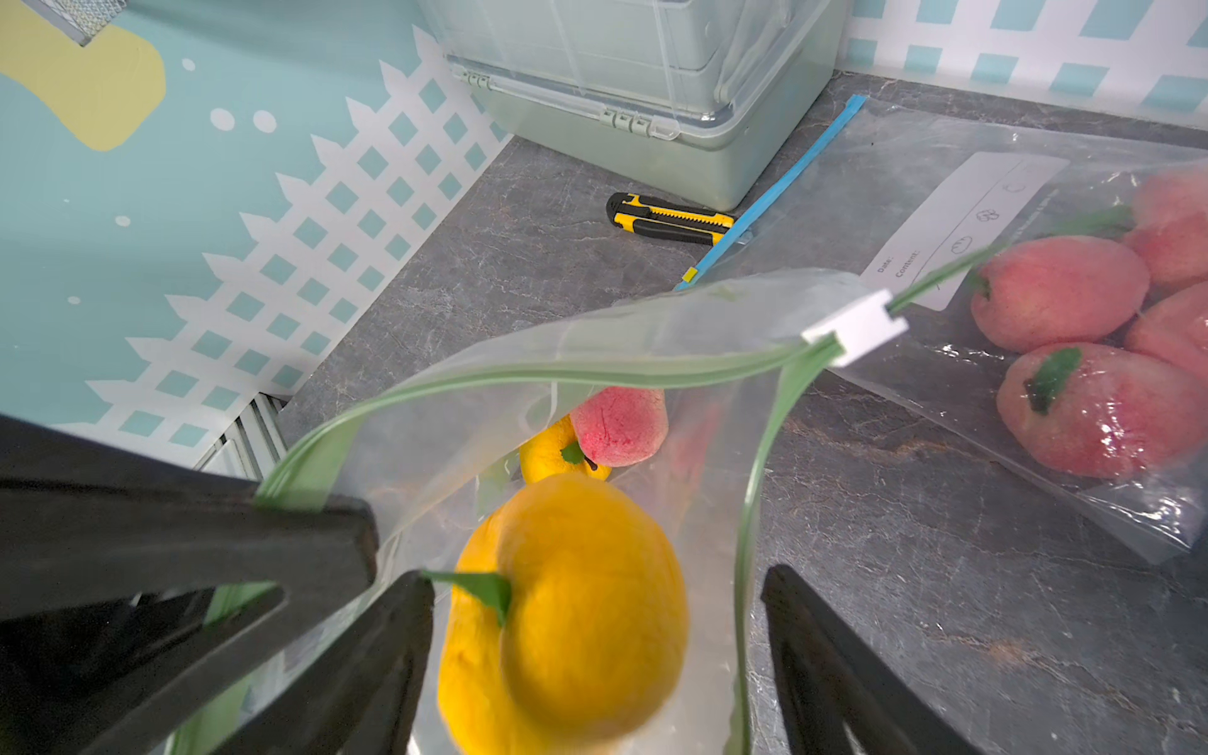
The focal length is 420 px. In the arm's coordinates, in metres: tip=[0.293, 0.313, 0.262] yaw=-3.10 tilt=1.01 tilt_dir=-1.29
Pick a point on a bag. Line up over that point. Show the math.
Bag: pixel (1025, 195)
Going straight down, the gripper lands at: (721, 614)
Error right in the image ≈ 0.226 m
Error up in the image ≈ 0.222 m
Image right, in the arm's axes = (cos(yaw), sin(yaw)) = (cos(-3.10), sin(-3.10)) = (-0.999, -0.042)
Image up, in the arm's axes = (-sin(yaw), cos(yaw)) = (0.042, -0.999)
Move = error right × image right + error up × image up = 0.226 × (-0.999, -0.042) + 0.222 × (0.042, -0.999) = (-0.216, -0.231) m
Goal = tip + move = (0.293, 0.313) + (-0.216, -0.231) = (0.077, 0.082) m
Length of the move = √((-0.216)² + (-0.231)²) = 0.316 m
Lined up already (within 0.02 m)? 0.316 ≥ 0.02, so no
